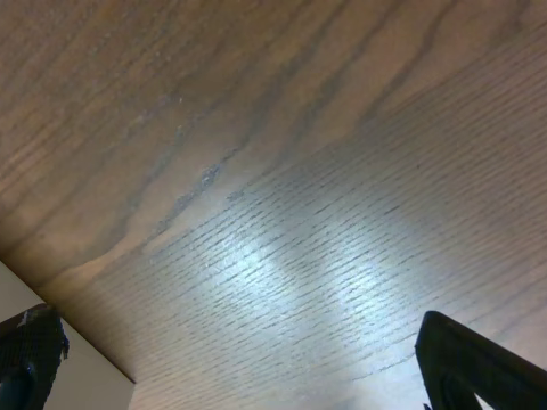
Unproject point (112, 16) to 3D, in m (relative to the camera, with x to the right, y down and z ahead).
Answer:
(-0.075, -0.088, 0.164)

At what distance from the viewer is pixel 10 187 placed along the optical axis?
7.82 inches

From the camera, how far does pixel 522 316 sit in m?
0.25

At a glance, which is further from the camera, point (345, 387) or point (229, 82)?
point (345, 387)

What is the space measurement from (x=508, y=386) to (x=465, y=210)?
0.16 metres

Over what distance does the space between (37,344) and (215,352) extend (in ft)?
0.63

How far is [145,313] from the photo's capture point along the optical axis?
242 mm

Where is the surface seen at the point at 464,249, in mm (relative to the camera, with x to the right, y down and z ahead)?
(110, 26, 227)

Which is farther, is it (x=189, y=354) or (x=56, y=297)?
(x=189, y=354)

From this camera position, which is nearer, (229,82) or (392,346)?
(229,82)

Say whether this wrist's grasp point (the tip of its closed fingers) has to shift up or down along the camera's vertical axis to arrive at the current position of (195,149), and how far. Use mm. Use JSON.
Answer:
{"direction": "up", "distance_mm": 64}

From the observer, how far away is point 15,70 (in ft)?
0.56

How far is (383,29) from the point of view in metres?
0.17

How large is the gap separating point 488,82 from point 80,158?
21.0cm

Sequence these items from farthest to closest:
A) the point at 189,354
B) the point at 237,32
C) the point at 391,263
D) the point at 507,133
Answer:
the point at 189,354 > the point at 391,263 > the point at 507,133 > the point at 237,32

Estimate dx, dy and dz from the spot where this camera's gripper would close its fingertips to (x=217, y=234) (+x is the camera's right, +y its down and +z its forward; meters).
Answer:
(-0.023, -0.017, 0.122)

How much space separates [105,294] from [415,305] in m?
0.20

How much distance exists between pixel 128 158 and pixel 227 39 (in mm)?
81

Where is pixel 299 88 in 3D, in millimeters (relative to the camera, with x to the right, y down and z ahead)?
(12, -57, 182)

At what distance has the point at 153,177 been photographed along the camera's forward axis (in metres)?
0.20

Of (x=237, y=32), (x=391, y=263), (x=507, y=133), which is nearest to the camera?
(x=237, y=32)

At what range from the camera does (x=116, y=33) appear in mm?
167

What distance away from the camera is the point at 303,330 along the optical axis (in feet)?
0.82

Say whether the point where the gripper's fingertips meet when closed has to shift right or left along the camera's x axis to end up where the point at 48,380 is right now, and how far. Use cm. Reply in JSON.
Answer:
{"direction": "left", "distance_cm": 4.5}

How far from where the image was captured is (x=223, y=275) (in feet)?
0.75

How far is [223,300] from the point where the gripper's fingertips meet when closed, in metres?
0.15

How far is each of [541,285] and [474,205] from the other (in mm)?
75
